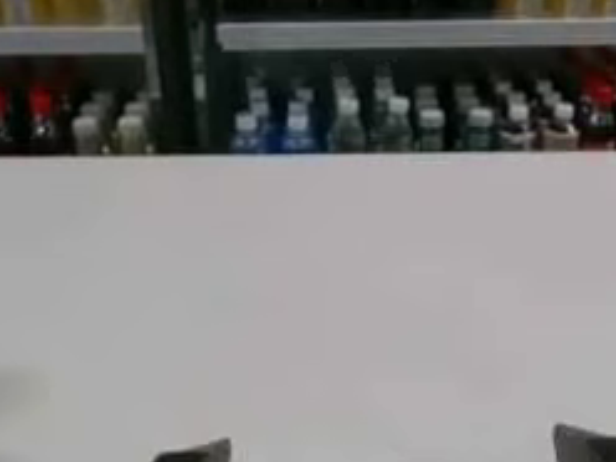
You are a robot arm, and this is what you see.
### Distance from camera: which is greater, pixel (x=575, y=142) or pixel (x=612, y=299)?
Pixel (x=575, y=142), I'd say.

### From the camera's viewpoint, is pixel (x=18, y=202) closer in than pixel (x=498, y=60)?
yes

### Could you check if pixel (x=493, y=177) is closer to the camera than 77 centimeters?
yes

